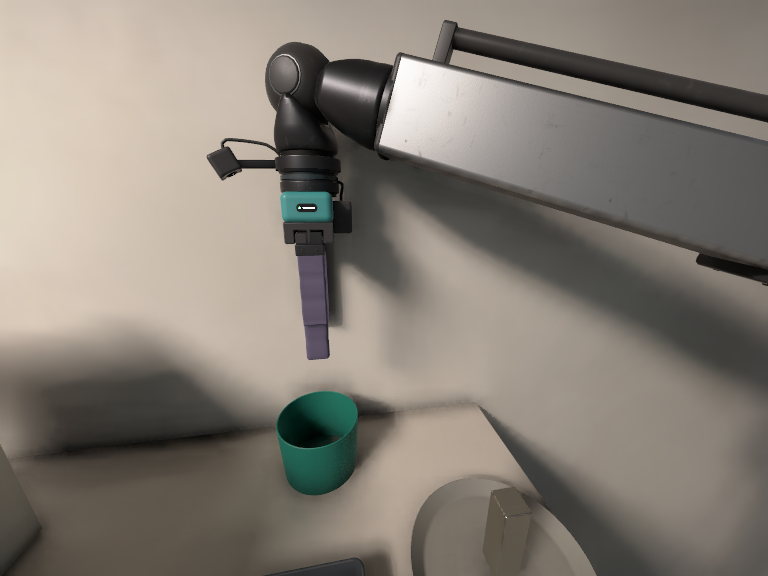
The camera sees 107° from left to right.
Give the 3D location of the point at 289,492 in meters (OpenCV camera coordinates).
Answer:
(-0.124, 0.268, 0.375)

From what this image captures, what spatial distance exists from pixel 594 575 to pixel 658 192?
0.354m

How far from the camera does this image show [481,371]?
52.6 centimetres

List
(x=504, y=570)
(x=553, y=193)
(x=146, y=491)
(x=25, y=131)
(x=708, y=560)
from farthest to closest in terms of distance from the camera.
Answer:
(x=708, y=560) → (x=146, y=491) → (x=25, y=131) → (x=504, y=570) → (x=553, y=193)

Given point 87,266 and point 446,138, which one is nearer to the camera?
point 446,138

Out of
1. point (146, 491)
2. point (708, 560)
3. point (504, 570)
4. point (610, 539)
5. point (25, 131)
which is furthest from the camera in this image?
point (708, 560)

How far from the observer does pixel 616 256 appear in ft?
1.647

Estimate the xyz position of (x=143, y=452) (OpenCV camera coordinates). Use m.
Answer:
(-0.365, 0.250, 0.435)

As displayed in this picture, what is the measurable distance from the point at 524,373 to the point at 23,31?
2.660 ft

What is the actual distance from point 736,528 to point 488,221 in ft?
4.204

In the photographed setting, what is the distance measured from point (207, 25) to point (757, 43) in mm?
774

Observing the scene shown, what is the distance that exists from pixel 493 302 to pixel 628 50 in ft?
1.320

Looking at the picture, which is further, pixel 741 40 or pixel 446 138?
pixel 741 40

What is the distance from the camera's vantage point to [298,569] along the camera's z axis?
0.269 m

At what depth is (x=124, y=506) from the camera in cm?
35.8

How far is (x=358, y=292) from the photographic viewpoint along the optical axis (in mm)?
442

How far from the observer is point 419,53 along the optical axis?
363mm

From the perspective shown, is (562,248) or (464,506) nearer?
(464,506)

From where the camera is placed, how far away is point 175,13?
31.3cm

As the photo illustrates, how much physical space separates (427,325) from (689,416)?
70.4 cm

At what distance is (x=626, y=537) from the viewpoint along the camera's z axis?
30.31 inches

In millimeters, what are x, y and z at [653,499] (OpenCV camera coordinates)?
(695, 546, 739)

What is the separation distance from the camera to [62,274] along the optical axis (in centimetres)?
36.8
